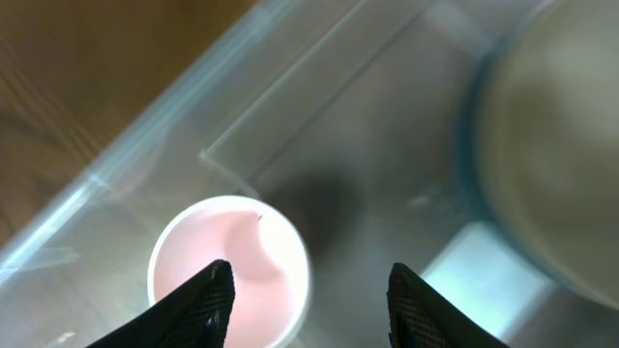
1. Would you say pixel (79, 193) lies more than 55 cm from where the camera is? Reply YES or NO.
NO
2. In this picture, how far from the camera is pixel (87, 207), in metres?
0.242 m
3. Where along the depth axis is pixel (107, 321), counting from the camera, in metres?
0.236 m
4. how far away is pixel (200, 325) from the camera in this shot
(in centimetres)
7.9 cm
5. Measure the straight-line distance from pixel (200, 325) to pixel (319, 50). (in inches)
8.6 in
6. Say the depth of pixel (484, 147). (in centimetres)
22.8 cm
